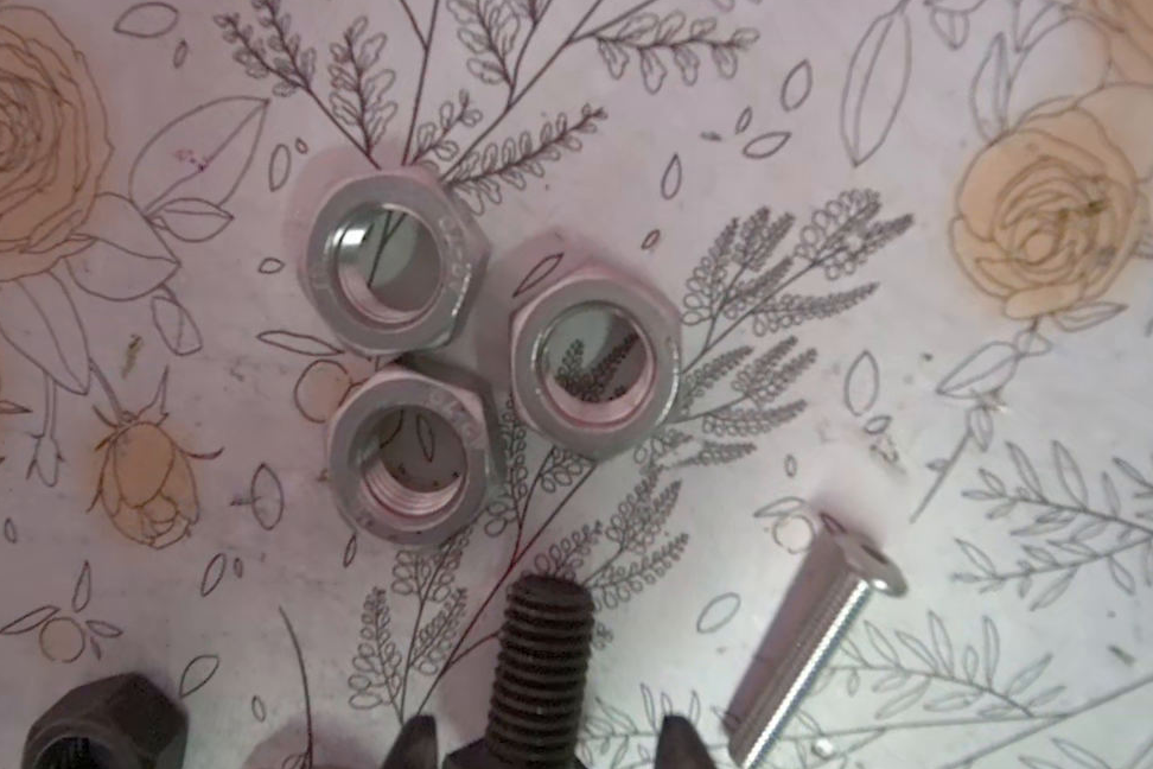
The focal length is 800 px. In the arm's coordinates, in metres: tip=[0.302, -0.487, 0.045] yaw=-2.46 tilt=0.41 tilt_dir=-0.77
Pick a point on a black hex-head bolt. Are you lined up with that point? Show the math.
Black hex-head bolt: pixel (541, 665)
Where the gripper would land: (566, 668)
Offset right in the picture ~ -0.003 m
Offset up in the picture ~ 0.001 m
Picture right, in the arm's axes = (cos(yaw), sin(yaw)) = (cos(-2.46), sin(-2.46)) = (-0.777, -0.630)
Picture up, in the arm's axes = (-sin(yaw), cos(yaw)) = (0.630, -0.777)
Move = offset right * picture right + offset up * picture up = -0.003 * (-0.777, -0.630) + 0.001 * (0.630, -0.777) = (0.003, 0.001) m
New position = tip + move = (0.302, -0.487) + (0.003, 0.001) = (0.305, -0.486) m
Distance to move = sqrt(0.003**2 + 0.001**2) = 0.003 m
Lined up (within 0.02 m)? 0.003 < 0.02, so yes
